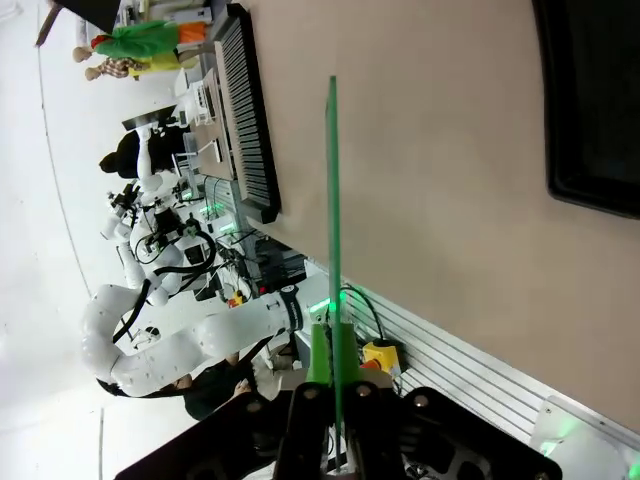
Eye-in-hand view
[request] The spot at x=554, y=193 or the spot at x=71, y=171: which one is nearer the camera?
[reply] spot at x=554, y=193
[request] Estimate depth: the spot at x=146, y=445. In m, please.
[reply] 2.98
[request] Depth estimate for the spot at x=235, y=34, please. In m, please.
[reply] 0.67
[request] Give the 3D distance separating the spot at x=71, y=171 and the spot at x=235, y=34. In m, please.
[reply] 4.84
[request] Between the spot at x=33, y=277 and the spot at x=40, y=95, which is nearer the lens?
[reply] spot at x=40, y=95
